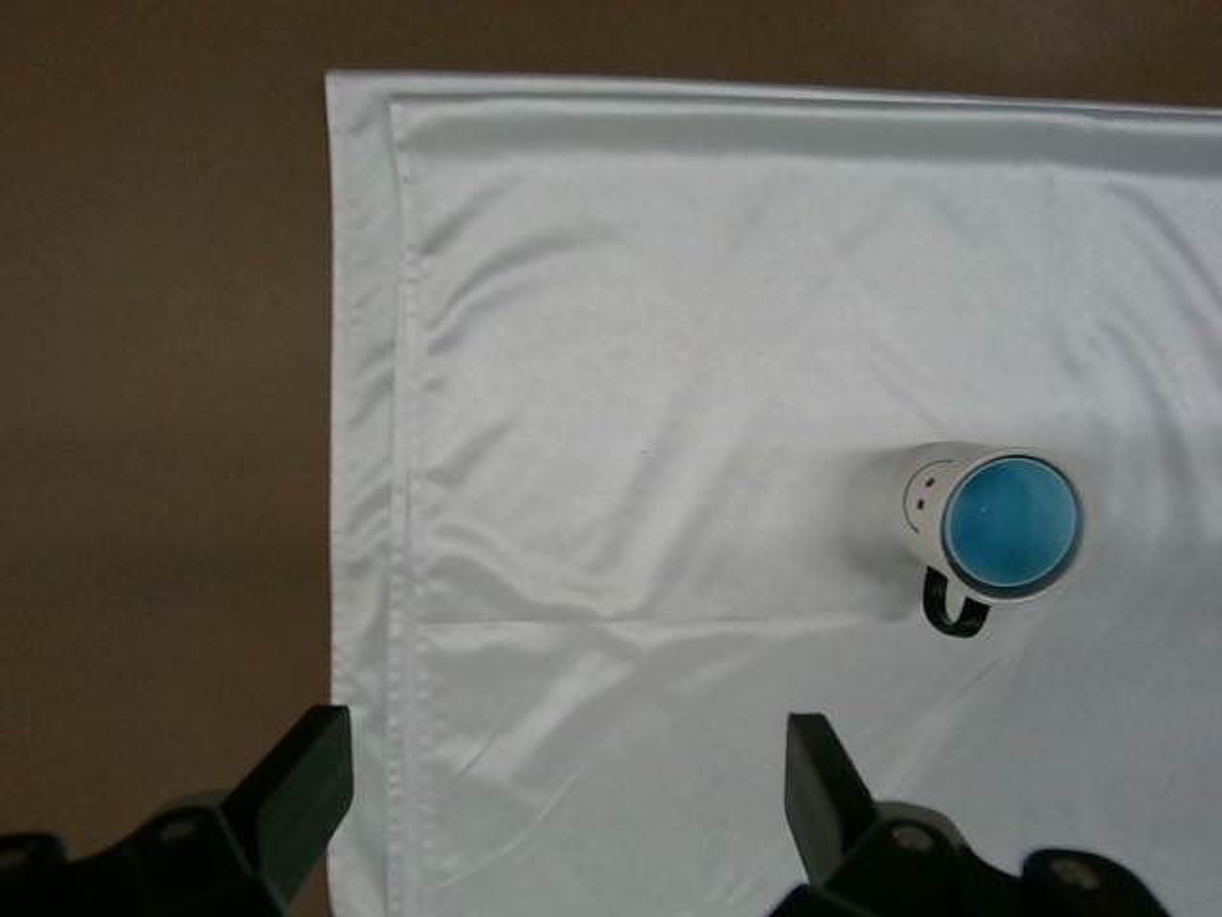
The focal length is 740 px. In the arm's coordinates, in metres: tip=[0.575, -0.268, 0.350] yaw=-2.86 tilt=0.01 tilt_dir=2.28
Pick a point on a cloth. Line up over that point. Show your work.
Cloth: at (655, 323)
Spot straight below the gripper: (600, 507)
Gap right in the picture ≈ 0.040 m
Gap up in the picture ≈ 0.125 m
Picture right, in the arm's axes = (cos(yaw), sin(yaw)) = (cos(-2.86), sin(-2.86)) = (-0.961, -0.278)
Picture up, in the arm's axes = (-sin(yaw), cos(yaw)) = (0.278, -0.961)
Move = gap right × picture right + gap up × picture up = 0.040 × (-0.961, -0.278) + 0.125 × (0.278, -0.961) = (-0.004, -0.131) m
Target = tip + move = (0.575, -0.268) + (-0.004, -0.131) = (0.571, -0.399) m
Length of the move = √((-0.004)² + (-0.131)²) = 0.131 m
Lined up to begin with (within 0.02 m)? 0.131 ≥ 0.02, so no
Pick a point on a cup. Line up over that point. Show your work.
Cup: at (990, 516)
Spot straight below the gripper: (600, 507)
Gap right in the picture ≈ 0.233 m
Gap up in the picture ≈ 0.002 m
Picture right, in the arm's axes = (cos(yaw), sin(yaw)) = (cos(-2.86), sin(-2.86)) = (-0.961, -0.278)
Picture up, in the arm's axes = (-sin(yaw), cos(yaw)) = (0.278, -0.961)
Move = gap right × picture right + gap up × picture up = 0.233 × (-0.961, -0.278) + 0.002 × (0.278, -0.961) = (-0.223, -0.067) m
Target = tip + move = (0.575, -0.268) + (-0.223, -0.067) = (0.352, -0.335) m
Length of the move = √((-0.223)² + (-0.067)²) = 0.233 m
Lined up to begin with (within 0.02 m)? 0.233 ≥ 0.02, so no
